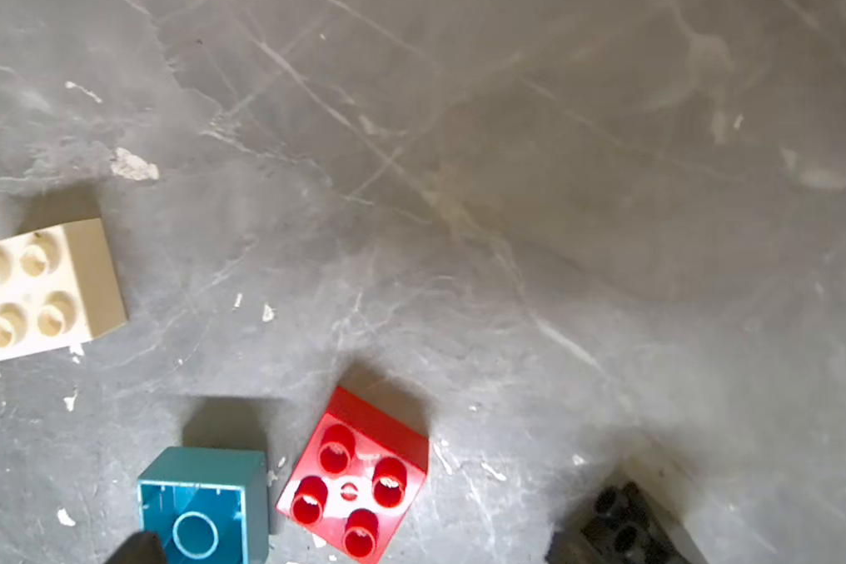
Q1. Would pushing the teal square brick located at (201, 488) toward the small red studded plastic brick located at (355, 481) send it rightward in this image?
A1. yes

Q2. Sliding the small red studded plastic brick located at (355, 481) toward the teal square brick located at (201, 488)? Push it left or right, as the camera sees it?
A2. left

